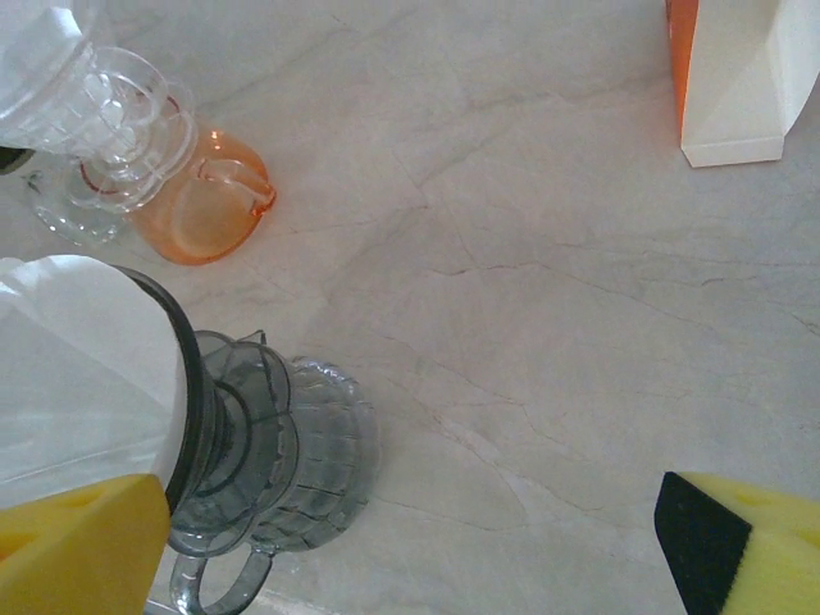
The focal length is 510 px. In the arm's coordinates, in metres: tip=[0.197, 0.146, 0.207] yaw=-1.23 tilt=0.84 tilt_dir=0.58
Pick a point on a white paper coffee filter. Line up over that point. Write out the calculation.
White paper coffee filter: pixel (92, 370)
Spot straight below the gripper: (505, 493)
Error right in the image ≈ -0.104 m
Error up in the image ≈ 0.036 m
Image right, in the arm's axes = (cos(yaw), sin(yaw)) = (cos(-1.23), sin(-1.23)) = (0.334, -0.942)
Image up, in the arm's axes = (-sin(yaw), cos(yaw)) = (0.942, 0.334)
Move = error right × image right + error up × image up = -0.104 × (0.334, -0.942) + 0.036 × (0.942, 0.334) = (-0.001, 0.110) m
Goal = tip + move = (0.197, 0.146) + (-0.001, 0.110) = (0.196, 0.256) m
Length of the move = √((-0.001)² + 0.110²) = 0.110 m
Lined up to begin with (within 0.02 m)? 0.110 ≥ 0.02, so no
